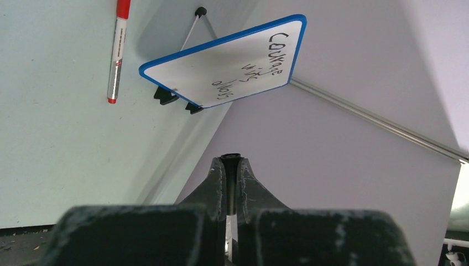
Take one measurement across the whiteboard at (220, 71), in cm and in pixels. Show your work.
Real size ~ 21.1 cm
Edges: (166, 89), (299, 46)
Size in the image = sqrt((299 - 166)**2 + (89 - 46)**2) = 140 px
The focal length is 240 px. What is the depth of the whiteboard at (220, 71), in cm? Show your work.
Distance = focal length * real size / size in the image = 240 * 21.1 / 140 = 36.2 cm
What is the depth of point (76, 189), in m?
0.315
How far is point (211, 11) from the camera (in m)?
0.428
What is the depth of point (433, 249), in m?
0.816
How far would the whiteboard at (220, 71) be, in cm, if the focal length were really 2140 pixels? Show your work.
Distance = focal length * real size / size in the image = 2140 * 21.1 / 140 = 322.5 cm
